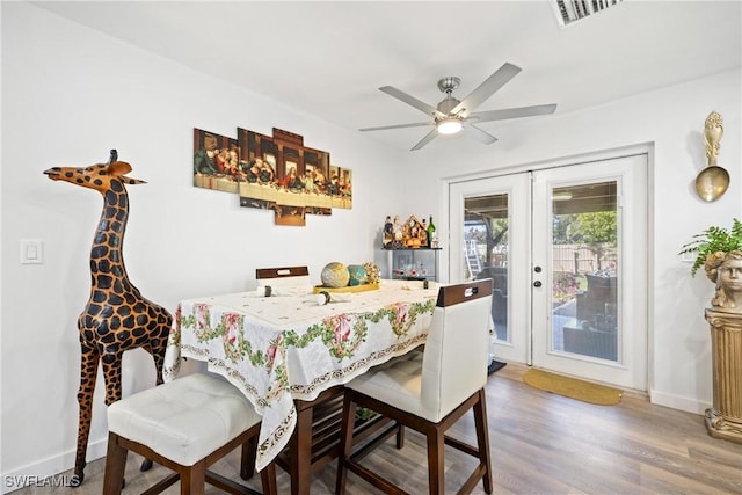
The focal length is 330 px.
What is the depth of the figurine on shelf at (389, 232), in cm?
374.8
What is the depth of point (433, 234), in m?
3.702
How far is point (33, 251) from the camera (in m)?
1.709
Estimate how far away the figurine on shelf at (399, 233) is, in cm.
366.6
